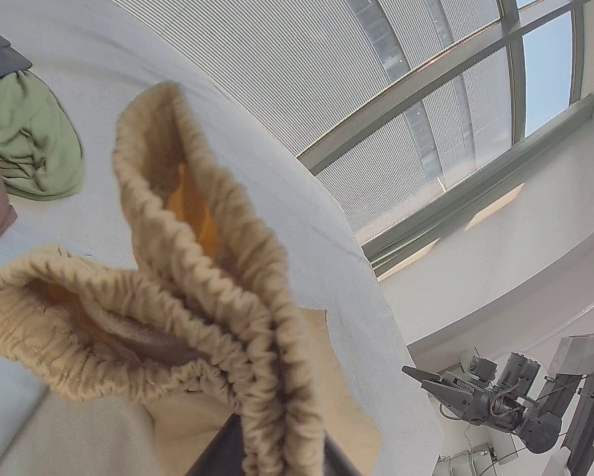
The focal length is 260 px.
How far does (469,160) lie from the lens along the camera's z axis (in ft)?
6.027

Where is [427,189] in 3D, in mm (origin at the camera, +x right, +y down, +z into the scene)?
(1026, -399, 1965)

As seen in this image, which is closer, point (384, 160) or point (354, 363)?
point (354, 363)

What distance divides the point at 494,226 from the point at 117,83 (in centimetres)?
237.9

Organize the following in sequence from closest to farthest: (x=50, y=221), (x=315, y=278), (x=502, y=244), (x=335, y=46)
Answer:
(x=50, y=221)
(x=315, y=278)
(x=335, y=46)
(x=502, y=244)

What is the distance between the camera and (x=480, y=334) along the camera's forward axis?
1997 millimetres

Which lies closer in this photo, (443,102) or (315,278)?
(315,278)

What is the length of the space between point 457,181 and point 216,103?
198.2 centimetres

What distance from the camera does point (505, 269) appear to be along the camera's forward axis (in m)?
1.672

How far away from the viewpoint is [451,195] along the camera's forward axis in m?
1.892

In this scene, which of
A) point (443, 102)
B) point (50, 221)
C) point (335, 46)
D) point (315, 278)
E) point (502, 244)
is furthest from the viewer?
point (502, 244)

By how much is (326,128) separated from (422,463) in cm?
155.8

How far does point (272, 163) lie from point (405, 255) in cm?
162.4

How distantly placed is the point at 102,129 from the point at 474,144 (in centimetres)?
220.7

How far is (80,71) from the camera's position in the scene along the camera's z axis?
270mm

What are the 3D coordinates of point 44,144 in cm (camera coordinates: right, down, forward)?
(-20.0, -8.5, 15.0)

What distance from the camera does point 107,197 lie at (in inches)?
8.55

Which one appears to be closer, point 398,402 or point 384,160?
point 398,402

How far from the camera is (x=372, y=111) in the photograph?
139.5cm

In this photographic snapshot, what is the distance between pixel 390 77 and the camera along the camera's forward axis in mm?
1334

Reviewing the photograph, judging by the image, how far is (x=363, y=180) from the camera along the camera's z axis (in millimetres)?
1723

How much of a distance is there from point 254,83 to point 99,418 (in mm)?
1326

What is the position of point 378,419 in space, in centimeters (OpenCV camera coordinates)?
(16.9, 34.6, 42.5)
